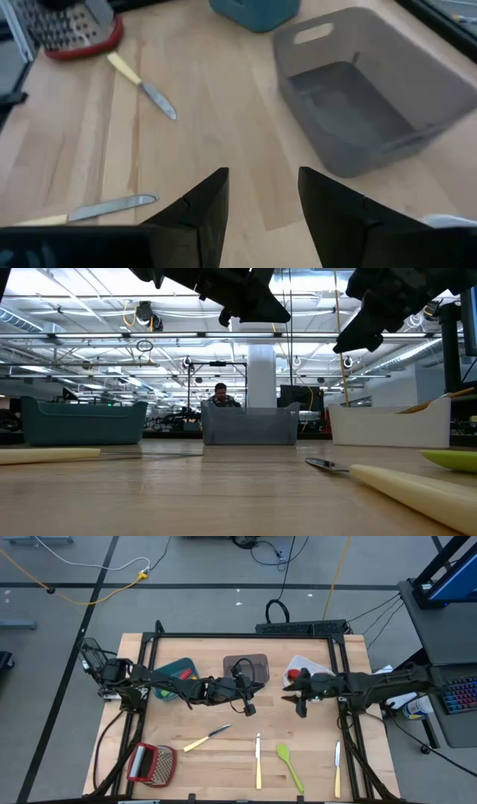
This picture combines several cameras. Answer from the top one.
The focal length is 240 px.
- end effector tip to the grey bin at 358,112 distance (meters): 0.258
